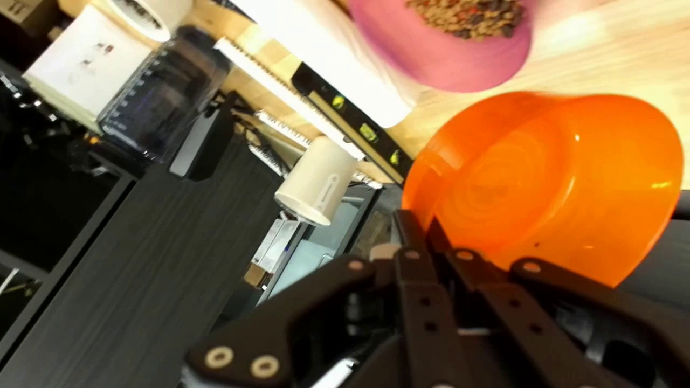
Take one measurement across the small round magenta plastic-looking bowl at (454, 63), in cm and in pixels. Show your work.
Actual span: about 11.0 cm
Edge pixels: (371, 46), (530, 46)
Span in the image = 530 - 371 = 159 px
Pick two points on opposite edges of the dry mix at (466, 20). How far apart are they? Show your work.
Actual span: about 6.9 cm
Edge pixels: (424, 20), (521, 20)
Span in the image = 521 - 424 = 97 px
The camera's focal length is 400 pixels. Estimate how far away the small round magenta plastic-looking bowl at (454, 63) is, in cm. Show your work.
Distance = focal length * actual span / span in the image = 400 * 11.0 / 159 = 27.7 cm
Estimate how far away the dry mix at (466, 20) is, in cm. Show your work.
Distance = focal length * actual span / span in the image = 400 * 6.9 / 97 = 28.5 cm
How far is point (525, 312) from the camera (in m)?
0.092
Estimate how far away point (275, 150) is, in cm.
80.7
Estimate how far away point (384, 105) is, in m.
0.370
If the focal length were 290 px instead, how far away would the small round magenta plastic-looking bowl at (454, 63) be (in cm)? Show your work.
Distance = focal length * actual span / span in the image = 290 * 11.0 / 159 = 20.1 cm
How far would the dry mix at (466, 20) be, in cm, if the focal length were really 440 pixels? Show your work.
Distance = focal length * actual span / span in the image = 440 * 6.9 / 97 = 31.3 cm
